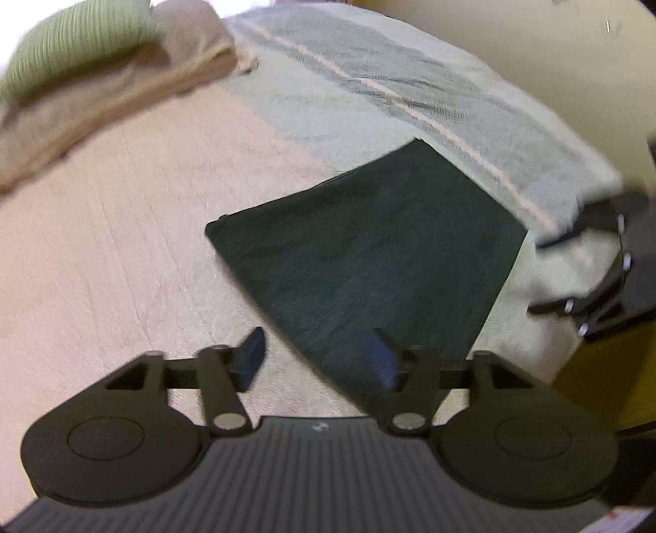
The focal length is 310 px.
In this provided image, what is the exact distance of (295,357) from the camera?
0.278 m

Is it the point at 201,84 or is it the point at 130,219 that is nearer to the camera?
the point at 130,219

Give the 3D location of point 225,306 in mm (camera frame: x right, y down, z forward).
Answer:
(-106, 32, 296)

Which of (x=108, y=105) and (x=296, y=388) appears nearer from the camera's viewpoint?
(x=296, y=388)

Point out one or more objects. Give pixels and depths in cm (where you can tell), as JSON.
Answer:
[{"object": "tan folded cover", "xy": [122, 98], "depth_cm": 42.3}, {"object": "grey-green striped blanket", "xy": [410, 82], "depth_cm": 56.7}, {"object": "pants", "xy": [369, 262], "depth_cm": 32.4}, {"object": "green pillow", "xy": [74, 44]}]

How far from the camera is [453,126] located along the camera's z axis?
1.647 ft

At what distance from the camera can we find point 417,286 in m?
0.315

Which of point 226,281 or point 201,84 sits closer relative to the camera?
point 226,281

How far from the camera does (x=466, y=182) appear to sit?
1.342ft

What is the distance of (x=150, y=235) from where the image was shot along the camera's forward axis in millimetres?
330

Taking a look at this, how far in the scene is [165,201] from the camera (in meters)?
0.358

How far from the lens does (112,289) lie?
29.2cm

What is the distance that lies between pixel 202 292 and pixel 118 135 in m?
0.413

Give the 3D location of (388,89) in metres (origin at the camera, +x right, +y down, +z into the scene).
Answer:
(0.122, -0.381, 0.537)

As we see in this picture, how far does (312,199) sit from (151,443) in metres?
0.326

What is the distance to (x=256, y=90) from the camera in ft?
1.668

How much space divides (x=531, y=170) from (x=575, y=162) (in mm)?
206

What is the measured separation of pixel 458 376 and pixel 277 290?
0.227m
